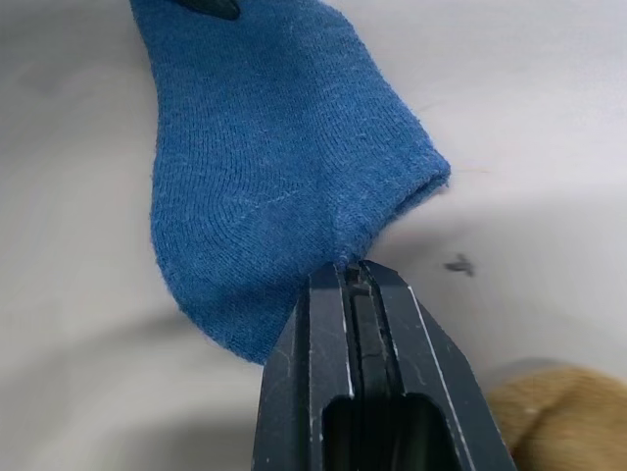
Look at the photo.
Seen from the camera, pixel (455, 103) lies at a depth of 0.14 m.
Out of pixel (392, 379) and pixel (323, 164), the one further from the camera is pixel (323, 164).
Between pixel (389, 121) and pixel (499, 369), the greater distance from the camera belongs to pixel (389, 121).
